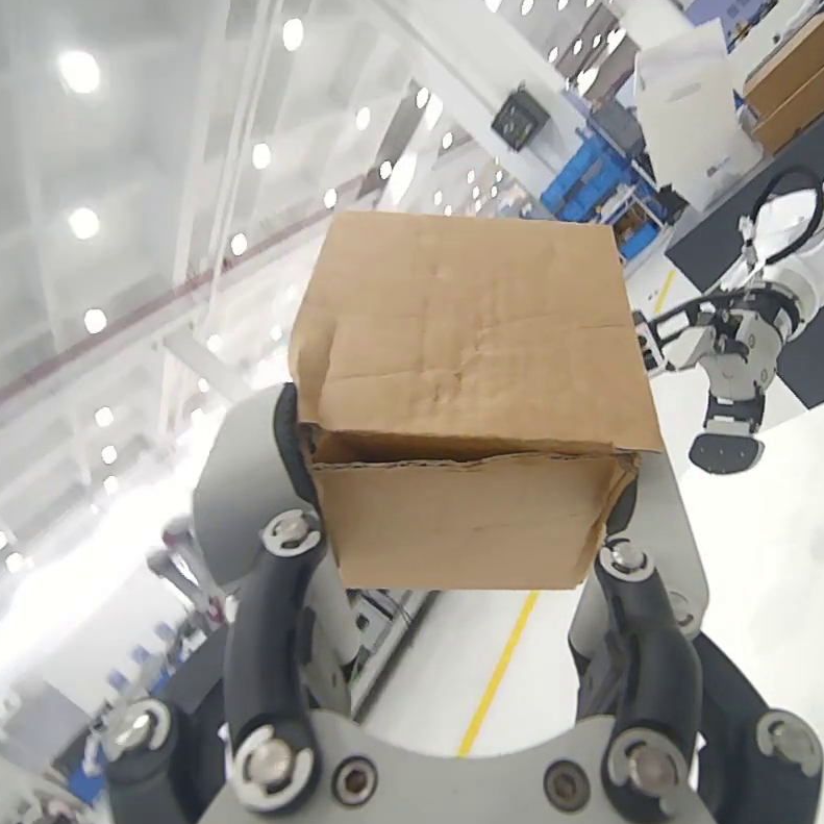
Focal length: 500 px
- the carton aperture needed: 7.3 centimetres.
- the carton depth (from camera): 10.2 centimetres.
